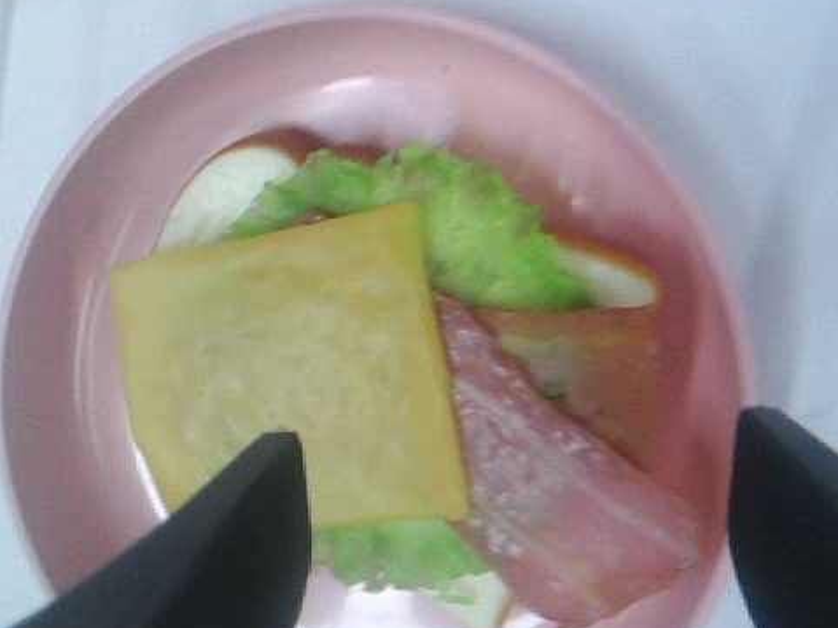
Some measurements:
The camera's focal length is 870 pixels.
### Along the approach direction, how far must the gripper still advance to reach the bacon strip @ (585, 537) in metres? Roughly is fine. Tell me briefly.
0.08 m forward.

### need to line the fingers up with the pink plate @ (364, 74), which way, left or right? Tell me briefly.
Left, that's it.

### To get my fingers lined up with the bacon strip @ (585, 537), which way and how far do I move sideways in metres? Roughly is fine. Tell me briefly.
Roughly 0.02 m to the right.

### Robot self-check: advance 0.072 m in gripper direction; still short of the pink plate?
Yes

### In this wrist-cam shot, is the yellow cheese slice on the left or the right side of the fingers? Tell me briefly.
Left, no doubt.

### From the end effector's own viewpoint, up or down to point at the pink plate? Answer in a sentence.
The answer is up.

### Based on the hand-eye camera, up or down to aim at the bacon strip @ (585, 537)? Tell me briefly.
Should be down.

